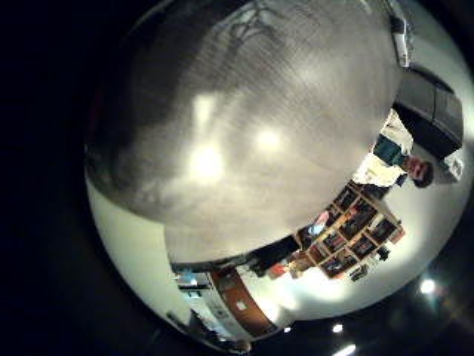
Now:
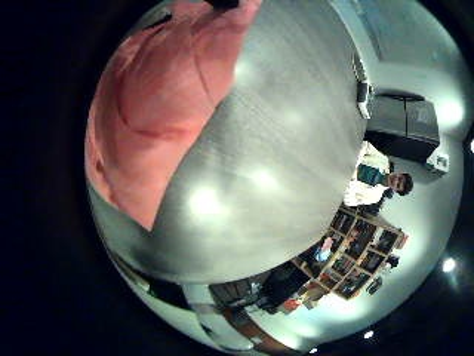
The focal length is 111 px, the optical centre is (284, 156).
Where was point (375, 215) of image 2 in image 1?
[379, 200]
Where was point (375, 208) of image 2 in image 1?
[381, 192]
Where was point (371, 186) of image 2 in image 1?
[387, 164]
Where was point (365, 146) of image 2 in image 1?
[390, 113]
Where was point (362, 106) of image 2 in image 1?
[399, 39]
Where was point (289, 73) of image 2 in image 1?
out of view
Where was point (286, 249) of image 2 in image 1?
[244, 242]
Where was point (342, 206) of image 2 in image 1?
[347, 181]
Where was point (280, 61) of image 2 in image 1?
out of view
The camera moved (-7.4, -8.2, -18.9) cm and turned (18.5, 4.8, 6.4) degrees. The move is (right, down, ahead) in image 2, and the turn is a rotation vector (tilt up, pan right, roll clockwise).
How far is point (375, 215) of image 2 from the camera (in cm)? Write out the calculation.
Match in image 1: (379, 200)
Lens distortion: too large to triangulate
Depth by eye ≈ 132.9 cm
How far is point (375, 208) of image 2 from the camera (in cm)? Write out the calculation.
Match in image 1: (381, 192)
Lens distortion: too large to triangulate
Depth by eye ≈ 136.4 cm
